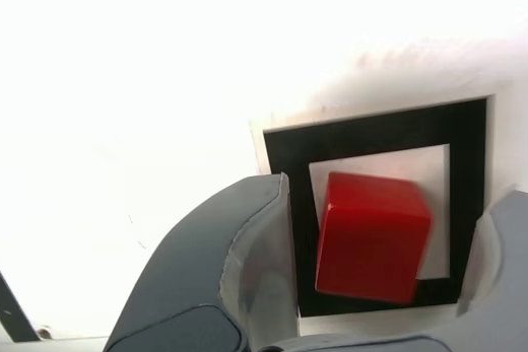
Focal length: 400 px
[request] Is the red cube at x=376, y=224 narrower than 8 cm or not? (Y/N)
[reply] Y
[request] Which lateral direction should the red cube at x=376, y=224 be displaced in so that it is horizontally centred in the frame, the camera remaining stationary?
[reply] left
